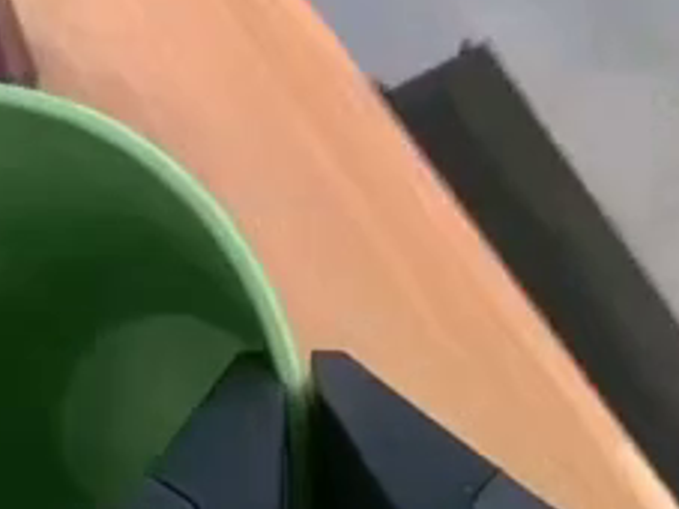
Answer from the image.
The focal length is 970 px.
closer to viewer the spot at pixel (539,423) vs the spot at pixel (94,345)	spot at pixel (94,345)
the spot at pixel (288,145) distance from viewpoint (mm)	266
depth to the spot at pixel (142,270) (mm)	149
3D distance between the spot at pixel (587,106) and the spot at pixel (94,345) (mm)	1293
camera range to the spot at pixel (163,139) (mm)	265
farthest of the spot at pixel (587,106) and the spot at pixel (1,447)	spot at pixel (587,106)
